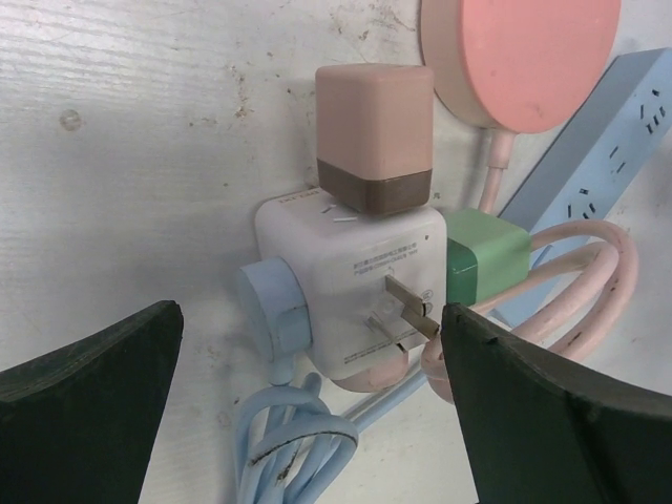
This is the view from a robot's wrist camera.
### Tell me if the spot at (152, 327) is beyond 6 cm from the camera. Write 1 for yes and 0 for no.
1

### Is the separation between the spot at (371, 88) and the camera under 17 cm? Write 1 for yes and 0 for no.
1

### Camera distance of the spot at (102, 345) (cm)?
It's 10.2 cm away.

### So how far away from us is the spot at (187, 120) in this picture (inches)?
Around 6.7 in.

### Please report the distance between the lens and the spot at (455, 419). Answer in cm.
29.4 cm from the camera.

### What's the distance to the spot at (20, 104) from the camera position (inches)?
The spot at (20, 104) sits about 5.8 in away.

